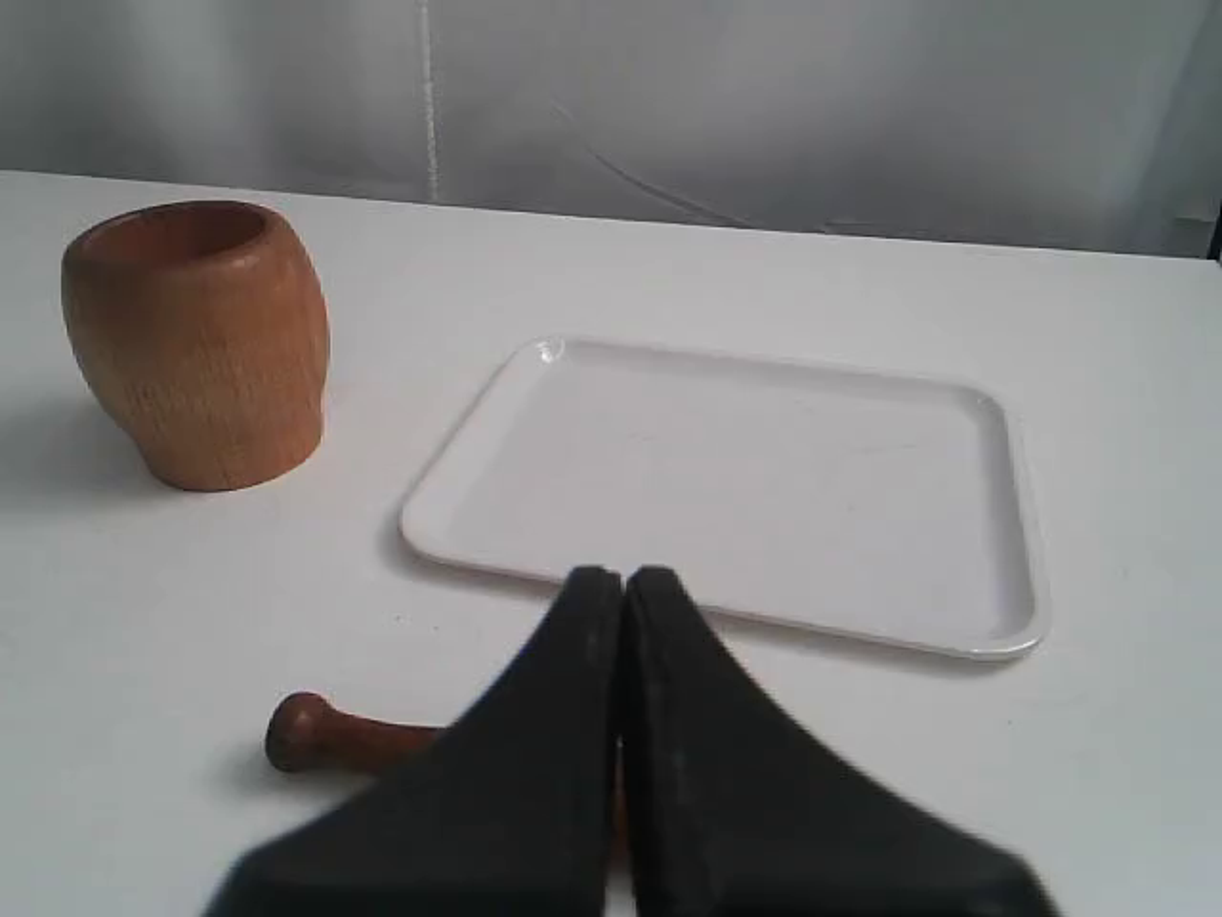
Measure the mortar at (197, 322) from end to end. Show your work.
Actual span ~ 13.5 cm
Edge pixels: (165, 204), (242, 488)
Apparent span = sqrt((242 - 165)**2 + (488 - 204)**2) = 294 px
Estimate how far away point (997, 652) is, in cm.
35.1
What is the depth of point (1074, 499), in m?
0.437
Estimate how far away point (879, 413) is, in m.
0.495
